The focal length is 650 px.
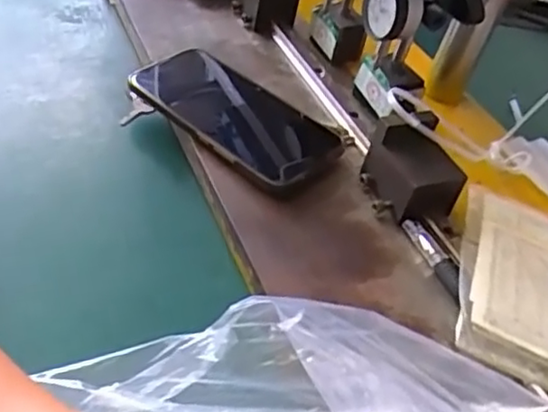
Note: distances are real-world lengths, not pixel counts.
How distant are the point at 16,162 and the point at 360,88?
269mm

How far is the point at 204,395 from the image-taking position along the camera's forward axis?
0.974 feet

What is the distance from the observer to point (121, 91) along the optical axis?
51.5 centimetres

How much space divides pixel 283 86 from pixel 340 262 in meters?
0.197

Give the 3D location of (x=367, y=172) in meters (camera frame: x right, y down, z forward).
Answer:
(0.063, -0.024, 0.452)

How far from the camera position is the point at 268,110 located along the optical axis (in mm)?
552

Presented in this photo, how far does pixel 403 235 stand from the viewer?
430 mm

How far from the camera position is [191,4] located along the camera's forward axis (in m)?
0.597

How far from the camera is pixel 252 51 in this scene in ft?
1.815

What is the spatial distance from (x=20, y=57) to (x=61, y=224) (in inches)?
8.22

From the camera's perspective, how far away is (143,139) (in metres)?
0.490

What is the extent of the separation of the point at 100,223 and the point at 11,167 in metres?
0.081

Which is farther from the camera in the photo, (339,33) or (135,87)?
(339,33)

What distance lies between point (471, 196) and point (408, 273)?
77mm

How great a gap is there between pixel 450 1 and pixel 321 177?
0.145 metres

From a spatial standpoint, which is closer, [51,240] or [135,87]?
[51,240]

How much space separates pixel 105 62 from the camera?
0.544 meters

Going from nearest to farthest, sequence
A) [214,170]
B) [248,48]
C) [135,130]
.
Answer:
[214,170], [135,130], [248,48]

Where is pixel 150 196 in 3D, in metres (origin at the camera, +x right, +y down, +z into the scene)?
(-0.087, -0.007, 0.451)

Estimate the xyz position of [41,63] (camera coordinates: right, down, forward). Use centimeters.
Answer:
(-20.2, -12.3, 53.9)

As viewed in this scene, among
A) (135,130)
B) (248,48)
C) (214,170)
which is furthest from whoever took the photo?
(248,48)

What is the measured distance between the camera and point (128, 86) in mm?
506
